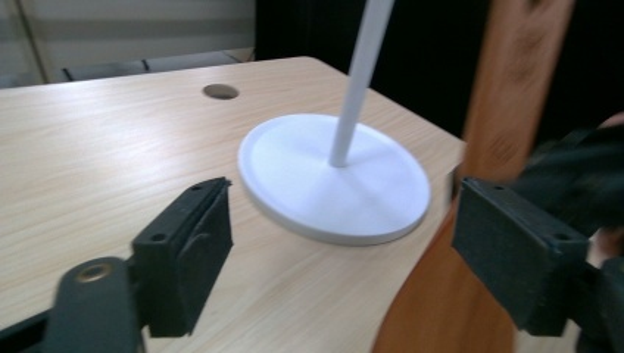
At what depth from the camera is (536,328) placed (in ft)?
0.224

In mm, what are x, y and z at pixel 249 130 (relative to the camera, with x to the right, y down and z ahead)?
(-76, -56, 385)

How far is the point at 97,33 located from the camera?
1.280 meters

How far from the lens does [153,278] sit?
0.066m

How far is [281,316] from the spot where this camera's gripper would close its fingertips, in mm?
139

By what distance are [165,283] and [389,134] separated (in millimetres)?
408

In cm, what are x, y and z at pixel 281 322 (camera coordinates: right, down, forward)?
(-2.0, 9.8, 21.3)

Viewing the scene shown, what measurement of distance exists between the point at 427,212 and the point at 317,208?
0.400ft

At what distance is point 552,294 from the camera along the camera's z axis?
0.065 meters

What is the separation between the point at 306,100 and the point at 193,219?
418mm

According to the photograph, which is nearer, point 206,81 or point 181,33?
point 206,81

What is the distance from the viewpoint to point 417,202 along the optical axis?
1.061 feet

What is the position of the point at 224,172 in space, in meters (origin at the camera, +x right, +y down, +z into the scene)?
(-0.087, -0.004, 0.318)

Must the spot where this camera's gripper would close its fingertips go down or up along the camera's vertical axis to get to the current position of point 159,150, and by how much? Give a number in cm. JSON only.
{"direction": "up", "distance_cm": 3.4}

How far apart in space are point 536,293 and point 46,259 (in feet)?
0.901

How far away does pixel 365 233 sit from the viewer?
0.276m

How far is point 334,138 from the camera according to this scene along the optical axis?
32.8cm

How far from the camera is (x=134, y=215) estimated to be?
0.258 meters

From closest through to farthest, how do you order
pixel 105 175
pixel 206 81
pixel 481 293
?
pixel 481 293, pixel 105 175, pixel 206 81

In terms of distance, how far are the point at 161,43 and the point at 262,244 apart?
1.547 metres

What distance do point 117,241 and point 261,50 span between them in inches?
55.25

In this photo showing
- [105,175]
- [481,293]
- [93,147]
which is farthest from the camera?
[93,147]

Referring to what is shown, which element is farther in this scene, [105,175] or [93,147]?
[93,147]

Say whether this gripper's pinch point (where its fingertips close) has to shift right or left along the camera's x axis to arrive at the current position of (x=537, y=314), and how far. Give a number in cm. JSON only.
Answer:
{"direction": "right", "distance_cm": 3.8}

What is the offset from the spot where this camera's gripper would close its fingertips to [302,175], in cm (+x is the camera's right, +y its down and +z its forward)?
(-1.9, -0.8, 20.7)

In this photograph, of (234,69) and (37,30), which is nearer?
(234,69)

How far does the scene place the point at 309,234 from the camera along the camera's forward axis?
0.273 m
